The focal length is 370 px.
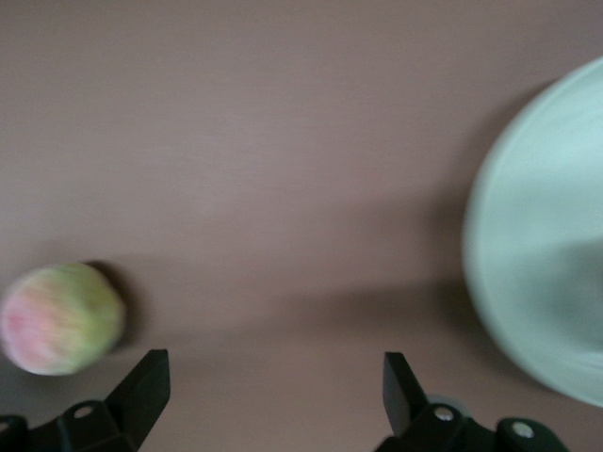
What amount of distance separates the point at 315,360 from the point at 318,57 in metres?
0.22

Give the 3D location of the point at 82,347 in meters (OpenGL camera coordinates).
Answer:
(-0.157, -0.085, -0.256)

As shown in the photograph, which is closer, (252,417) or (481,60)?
(481,60)

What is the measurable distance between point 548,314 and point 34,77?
1.374ft

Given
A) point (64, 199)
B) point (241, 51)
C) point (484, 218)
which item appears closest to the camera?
point (484, 218)

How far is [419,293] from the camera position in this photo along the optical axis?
0.864 ft

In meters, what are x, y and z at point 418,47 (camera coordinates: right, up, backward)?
(0.077, 0.120, -0.242)

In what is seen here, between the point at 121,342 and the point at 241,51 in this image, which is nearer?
the point at 241,51

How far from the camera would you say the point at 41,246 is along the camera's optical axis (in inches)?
11.92

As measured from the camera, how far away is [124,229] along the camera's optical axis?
0.952 feet

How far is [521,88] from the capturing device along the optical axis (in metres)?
0.24

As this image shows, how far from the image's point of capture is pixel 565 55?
9.06 inches

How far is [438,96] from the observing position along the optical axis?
0.801 feet

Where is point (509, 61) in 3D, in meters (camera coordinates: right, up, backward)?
(0.134, 0.108, -0.235)

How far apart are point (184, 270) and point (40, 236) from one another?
12.9cm

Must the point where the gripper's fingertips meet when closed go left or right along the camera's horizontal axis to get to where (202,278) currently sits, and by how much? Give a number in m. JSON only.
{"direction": "left", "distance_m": 0.069}

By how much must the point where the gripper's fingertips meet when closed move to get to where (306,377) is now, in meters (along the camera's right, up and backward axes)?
(0.013, -0.058, -0.121)

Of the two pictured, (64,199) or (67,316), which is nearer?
(67,316)

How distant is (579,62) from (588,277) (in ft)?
0.46

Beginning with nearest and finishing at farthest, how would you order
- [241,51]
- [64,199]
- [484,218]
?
1. [484,218]
2. [241,51]
3. [64,199]

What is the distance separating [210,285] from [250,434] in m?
0.13

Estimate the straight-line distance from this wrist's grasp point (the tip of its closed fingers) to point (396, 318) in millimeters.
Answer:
131

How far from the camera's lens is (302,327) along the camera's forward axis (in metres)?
0.28

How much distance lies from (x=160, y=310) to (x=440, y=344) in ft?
0.72

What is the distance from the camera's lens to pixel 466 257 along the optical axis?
25.5cm

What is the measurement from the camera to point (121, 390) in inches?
4.64

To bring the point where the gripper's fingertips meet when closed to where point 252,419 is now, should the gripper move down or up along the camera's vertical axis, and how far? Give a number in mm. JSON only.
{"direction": "down", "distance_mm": 98}
